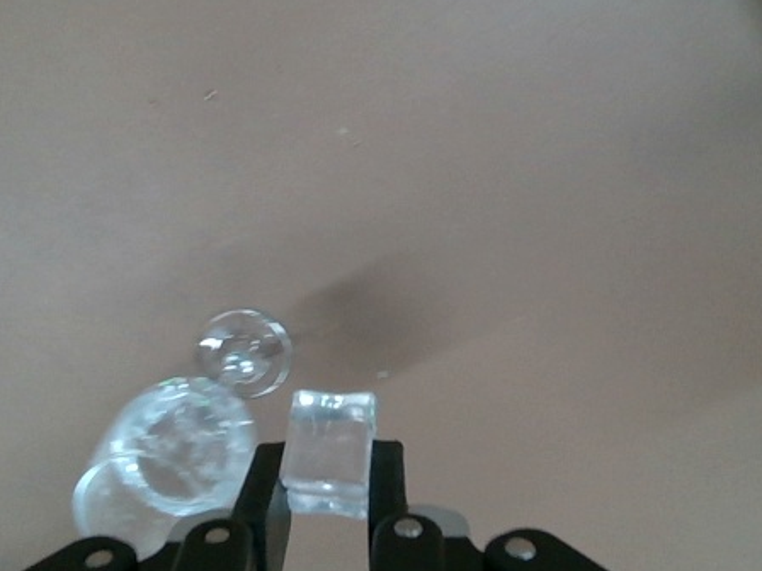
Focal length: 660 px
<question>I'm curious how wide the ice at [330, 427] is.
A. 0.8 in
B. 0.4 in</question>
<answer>A. 0.8 in</answer>
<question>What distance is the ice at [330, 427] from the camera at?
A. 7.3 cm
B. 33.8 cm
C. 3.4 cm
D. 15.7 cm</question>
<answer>D. 15.7 cm</answer>
